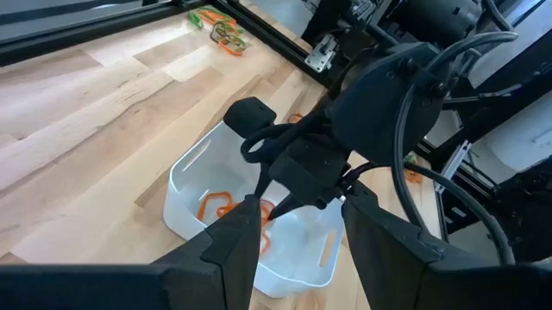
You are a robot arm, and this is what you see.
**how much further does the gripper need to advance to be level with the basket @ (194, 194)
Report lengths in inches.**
8.7 in

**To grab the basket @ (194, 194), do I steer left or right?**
left

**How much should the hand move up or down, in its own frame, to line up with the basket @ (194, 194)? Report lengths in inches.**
down by 4.3 in

